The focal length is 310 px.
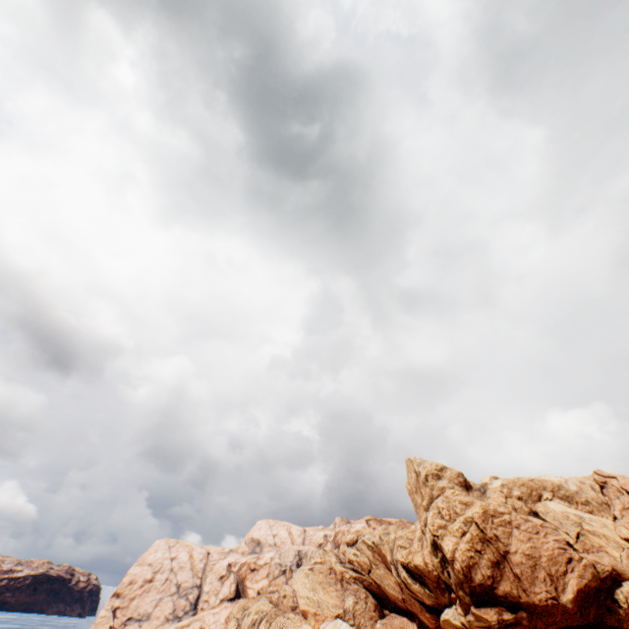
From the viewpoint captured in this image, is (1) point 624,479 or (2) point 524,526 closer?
(2) point 524,526

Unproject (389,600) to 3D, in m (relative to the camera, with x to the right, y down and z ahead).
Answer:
(19.01, 72.42, 79.50)

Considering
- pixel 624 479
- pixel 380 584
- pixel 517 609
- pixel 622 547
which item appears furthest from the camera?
pixel 380 584

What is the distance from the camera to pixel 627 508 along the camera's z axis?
52.9 m

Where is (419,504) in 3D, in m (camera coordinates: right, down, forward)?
(22.84, 41.50, 68.62)

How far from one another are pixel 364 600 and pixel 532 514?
50829mm

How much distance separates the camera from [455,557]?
161 ft

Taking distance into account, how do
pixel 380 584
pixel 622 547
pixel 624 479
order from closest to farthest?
pixel 622 547, pixel 624 479, pixel 380 584

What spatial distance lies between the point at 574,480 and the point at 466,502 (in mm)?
27076

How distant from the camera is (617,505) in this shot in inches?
2125

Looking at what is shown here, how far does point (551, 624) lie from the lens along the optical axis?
4362cm

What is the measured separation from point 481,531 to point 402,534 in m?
31.6

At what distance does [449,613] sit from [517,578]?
27058 millimetres

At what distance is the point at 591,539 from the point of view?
49875mm

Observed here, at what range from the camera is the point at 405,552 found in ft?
228

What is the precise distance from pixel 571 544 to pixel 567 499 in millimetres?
13917

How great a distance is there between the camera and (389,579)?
76.6 meters

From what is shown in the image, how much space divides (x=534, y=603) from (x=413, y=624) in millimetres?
42885

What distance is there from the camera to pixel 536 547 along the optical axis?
46406mm

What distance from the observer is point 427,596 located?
65.2 meters

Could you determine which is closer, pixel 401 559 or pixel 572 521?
pixel 572 521

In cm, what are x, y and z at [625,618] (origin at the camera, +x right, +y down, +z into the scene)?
(4222, 4129, 4269)

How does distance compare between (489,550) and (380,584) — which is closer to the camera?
(489,550)
